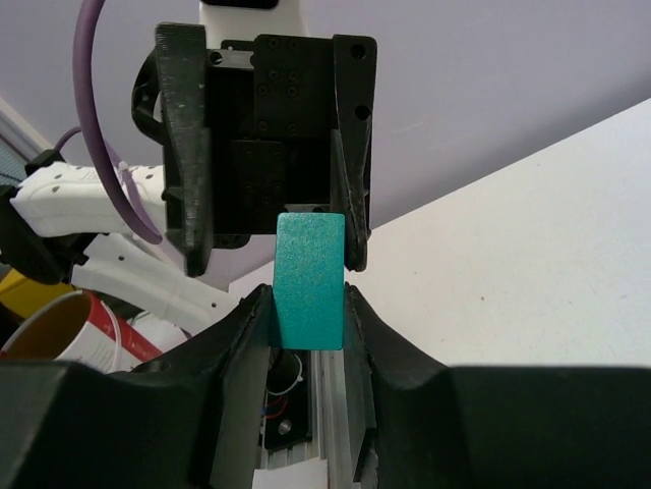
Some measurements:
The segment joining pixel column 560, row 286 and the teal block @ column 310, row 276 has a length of 45.3 cm.
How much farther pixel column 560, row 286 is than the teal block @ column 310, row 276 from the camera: 34.2 cm.
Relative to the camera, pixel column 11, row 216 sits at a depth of 37.8 cm.
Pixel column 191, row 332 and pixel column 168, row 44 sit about 37.9 cm from each other.
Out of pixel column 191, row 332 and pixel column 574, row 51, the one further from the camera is pixel column 574, row 51.
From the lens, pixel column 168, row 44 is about 17.8 cm away.
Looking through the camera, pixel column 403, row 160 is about 73.3 cm away.
